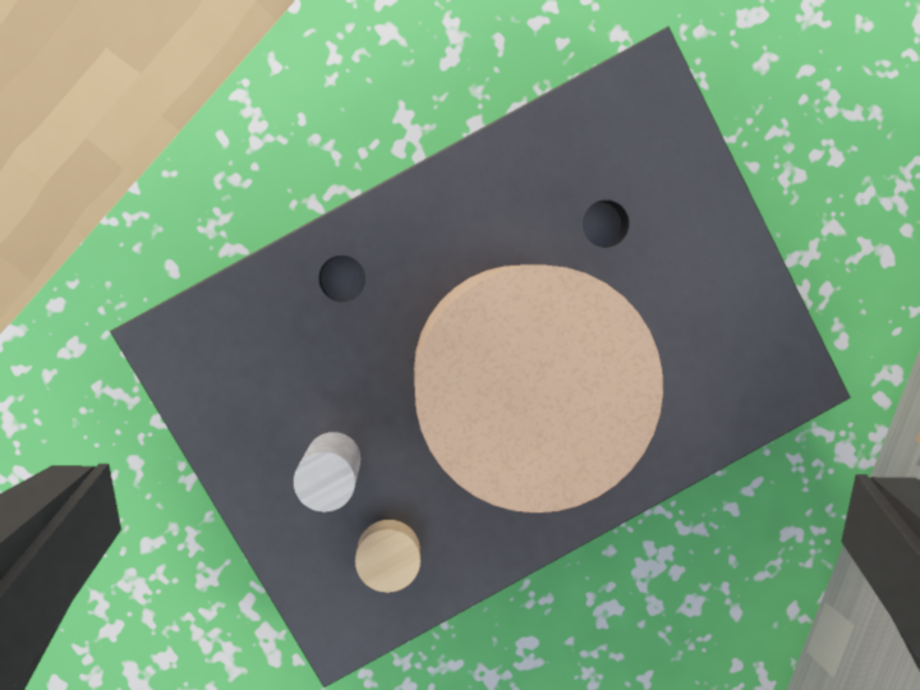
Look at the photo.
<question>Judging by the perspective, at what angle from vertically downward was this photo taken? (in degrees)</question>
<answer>7°</answer>
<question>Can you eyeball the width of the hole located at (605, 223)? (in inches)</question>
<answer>0.4 inches</answer>
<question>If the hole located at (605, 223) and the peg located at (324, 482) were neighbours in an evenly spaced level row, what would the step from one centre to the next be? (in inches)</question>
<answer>3.1 inches</answer>
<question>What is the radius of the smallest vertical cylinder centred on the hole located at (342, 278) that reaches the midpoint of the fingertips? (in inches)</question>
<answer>1.5 inches</answer>
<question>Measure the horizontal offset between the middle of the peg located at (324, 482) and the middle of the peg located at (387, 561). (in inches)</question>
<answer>0.9 inches</answer>
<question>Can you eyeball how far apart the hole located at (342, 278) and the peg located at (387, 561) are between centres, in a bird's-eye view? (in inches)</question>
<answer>2.4 inches</answer>
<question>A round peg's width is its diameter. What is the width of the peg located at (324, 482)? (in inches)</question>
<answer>0.5 inches</answer>
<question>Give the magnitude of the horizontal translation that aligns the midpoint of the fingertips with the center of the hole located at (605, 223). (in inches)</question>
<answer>2.1 inches</answer>
